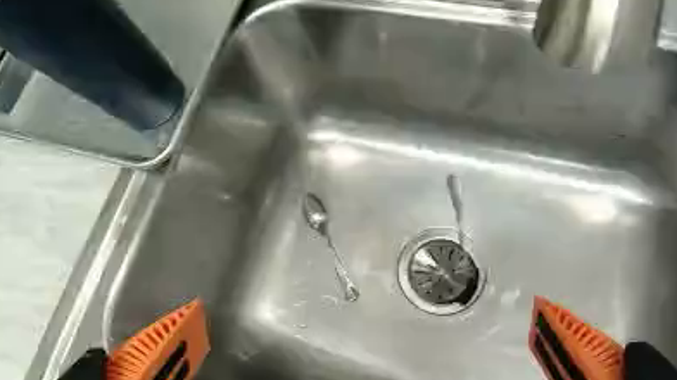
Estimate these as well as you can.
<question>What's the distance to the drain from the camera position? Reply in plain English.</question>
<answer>Roughly 54.1 centimetres.</answer>
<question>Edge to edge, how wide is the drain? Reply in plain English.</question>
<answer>10.0 centimetres wide.</answer>
